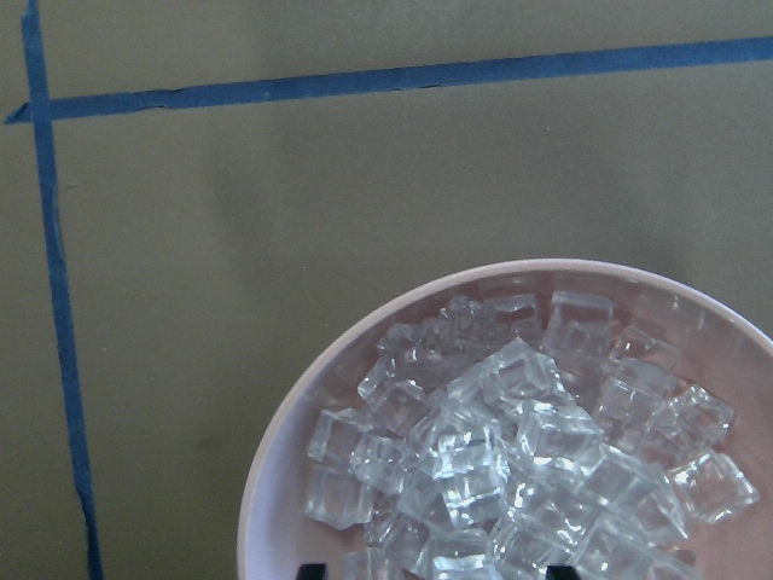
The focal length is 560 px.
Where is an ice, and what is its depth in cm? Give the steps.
Position in the image: (339, 500)
Edges: (308, 488), (370, 512)
Apparent span = sqrt((370 - 308)^2 + (512 - 488)^2) = 66 px
True span: about 2.8 cm
Depth = focal length * true span / apparent span = 560 * 2.8 / 66 = 23.8 cm
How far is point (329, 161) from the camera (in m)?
0.27
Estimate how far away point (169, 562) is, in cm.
29.8
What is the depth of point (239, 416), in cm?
28.6
